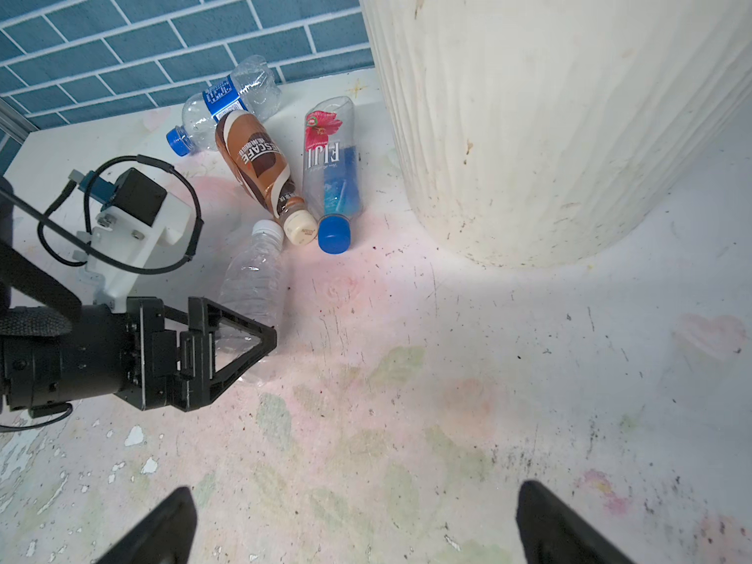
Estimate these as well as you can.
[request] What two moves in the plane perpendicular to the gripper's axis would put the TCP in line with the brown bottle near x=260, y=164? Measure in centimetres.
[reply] Left 8.9 centimetres, up 5.9 centimetres.
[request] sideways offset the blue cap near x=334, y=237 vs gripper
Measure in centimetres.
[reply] Left 1.2 centimetres.
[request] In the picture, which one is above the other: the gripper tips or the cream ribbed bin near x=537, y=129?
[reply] The cream ribbed bin near x=537, y=129.
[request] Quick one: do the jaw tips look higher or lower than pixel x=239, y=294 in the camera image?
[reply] Lower.
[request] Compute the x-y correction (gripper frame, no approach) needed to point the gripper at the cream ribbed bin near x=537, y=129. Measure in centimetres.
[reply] Right 9.9 centimetres, up 8.8 centimetres.
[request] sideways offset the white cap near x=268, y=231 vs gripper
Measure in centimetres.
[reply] Left 8.3 centimetres.
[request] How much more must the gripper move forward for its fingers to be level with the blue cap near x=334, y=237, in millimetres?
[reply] 238 millimetres.
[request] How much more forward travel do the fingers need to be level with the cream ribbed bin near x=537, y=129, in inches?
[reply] 5.2 inches.
